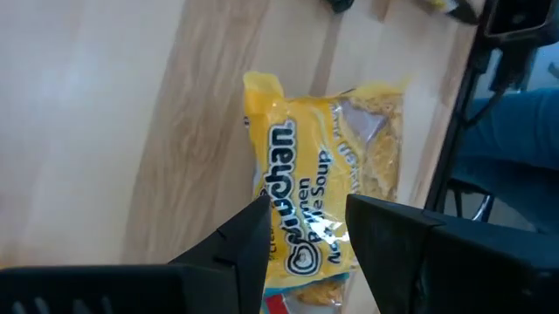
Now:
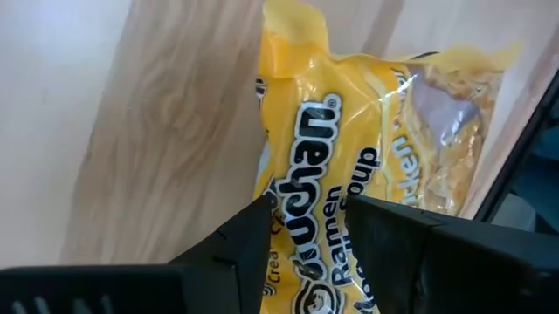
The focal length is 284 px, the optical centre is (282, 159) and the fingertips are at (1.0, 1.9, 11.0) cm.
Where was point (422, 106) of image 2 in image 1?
[352, 122]
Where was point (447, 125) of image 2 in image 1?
[367, 132]
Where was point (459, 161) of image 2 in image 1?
[378, 153]
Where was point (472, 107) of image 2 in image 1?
[384, 119]
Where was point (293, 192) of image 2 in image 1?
[274, 181]
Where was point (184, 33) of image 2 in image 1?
[194, 93]
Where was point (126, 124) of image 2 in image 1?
[162, 154]
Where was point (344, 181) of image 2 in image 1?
[311, 175]
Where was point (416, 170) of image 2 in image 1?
[355, 163]
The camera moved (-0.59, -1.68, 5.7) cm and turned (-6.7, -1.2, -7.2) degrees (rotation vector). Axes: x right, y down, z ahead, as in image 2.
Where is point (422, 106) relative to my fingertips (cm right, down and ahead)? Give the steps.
In image 1: (352, 122)
Lens distortion: small
Without the rotation = (352, 122) rotated by (6.7, 1.2, 7.2) degrees = (366, 97)
Disparity in x = 366 − 422 = -56 px
Pixels from centre = 366 − 282 = 84 px
Depth = (focal length × move right − pixels from centre × move ahead) ÷ disparity = (284 × (-0.59) − 84 × 5.7) ÷ (-56) = (-167.56 − 478.8) ÷ (-56) = -646.36 ÷ (-56) = 11.5 cm
Right of the camera = (x − centre x) × depth ÷ focal length = (422 − 282) × 11.5 ÷ 284 = 5.7 cm
Down from the camera = (y − centre y) × depth ÷ focal length = (106 − 159) × 11.5 ÷ 284 = -2.1 cm
From the fingertips = (right, down, depth) − fingertips = (5.7, -2.1, 11.5) − (1.0, 1.9, 11.0) = (4.7, -4.0, 0.5) cm
Would closing now pinch that exact spot? no
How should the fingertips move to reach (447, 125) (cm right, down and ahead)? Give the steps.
In image 1: (367, 132)
Lens distortion: small
Without the rotation = (367, 132) rotated by (6.7, 1.2, 7.2) degrees = (380, 109)
Disparity in x = 380 − 447 = -67 px
Pixels from centre = 380 − 282 = 98 px
Depth = (focal length × move right − pixels from centre × move ahead) ÷ disparity = (284 × (-0.59) − 98 × 5.7) ÷ (-67) = (-167.56 − 558.6) ÷ (-67) = -726.16 ÷ (-67) = 10.8 cm
Right of the camera = (x − centre x) × depth ÷ focal length = (447 − 282) × 10.8 ÷ 284 = 6.3 cm
Down from the camera = (y − centre y) × depth ÷ focal length = (125 − 159) × 10.8 ÷ 284 = -1.3 cm
From the fingertips = (right, down, depth) − fingertips = (6.3, -1.3, 10.8) − (1.0, 1.9, 11.0) = (5.3, -3.2, -0.2) cm
Would closing now pinch that exact spot? no
